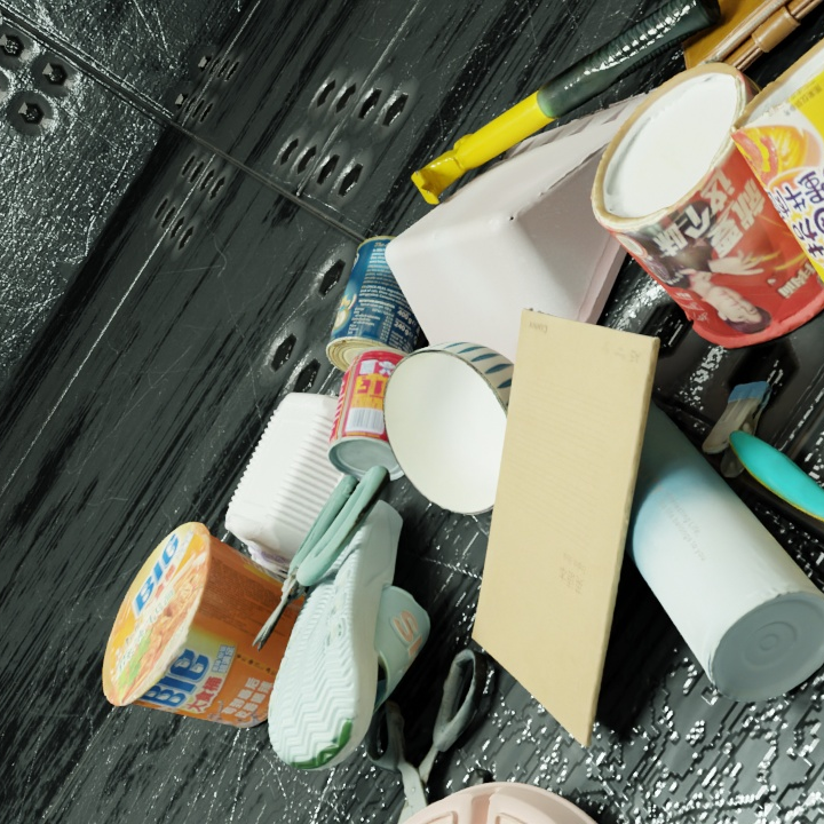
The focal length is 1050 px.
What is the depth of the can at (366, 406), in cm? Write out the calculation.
Endpoints: (363, 351), (363, 475)
Actual size: about 10.1 cm
Size in the image = 475 - 351 = 124 px
Distance = focal length * actual size / size in the image = 1050 * 10.1 / 124 = 85.5 cm
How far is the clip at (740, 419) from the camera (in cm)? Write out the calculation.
Endpoints: (759, 380), (726, 477)
Actual size: about 5.6 cm
Size in the image = sqrt((759 - 726)^2 + (477 - 380)^2) = 102 px
Distance = focal length * actual size / size in the image = 1050 * 5.6 / 102 = 57.6 cm
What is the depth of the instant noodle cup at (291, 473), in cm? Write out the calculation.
Endpoints: (335, 397), (247, 550)
Actual size: about 15.6 cm
Size in the image = sqrt((335 - 247)^2 + (550 - 397)^2) = 177 px
Distance = focal length * actual size / size in the image = 1050 * 15.6 / 177 = 92.5 cm
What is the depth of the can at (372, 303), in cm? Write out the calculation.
Endpoints: (389, 236), (340, 370)
Actual size: about 12.5 cm
Size in the image = sqrt((389 - 340)^2 + (370 - 236)^2) = 143 px
Distance = focal length * actual size / size in the image = 1050 * 12.5 / 143 = 91.8 cm
